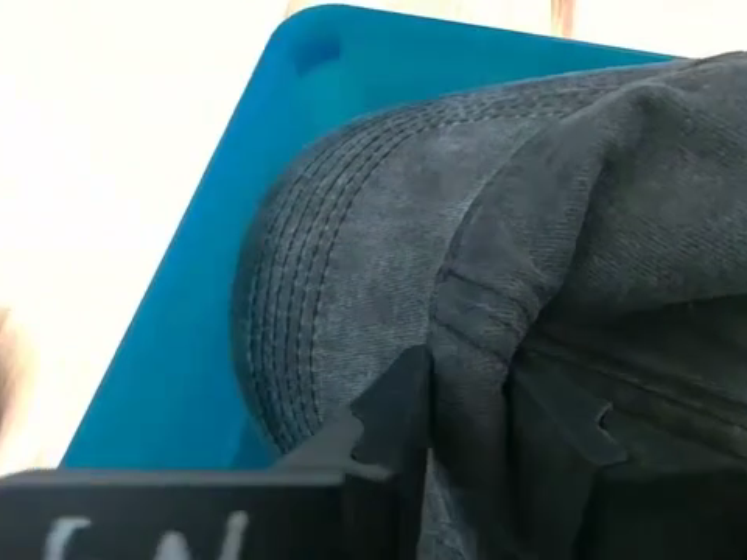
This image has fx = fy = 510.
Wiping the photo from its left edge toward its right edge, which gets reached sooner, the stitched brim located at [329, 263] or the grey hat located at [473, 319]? the stitched brim
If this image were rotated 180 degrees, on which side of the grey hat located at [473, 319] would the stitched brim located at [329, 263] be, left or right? right
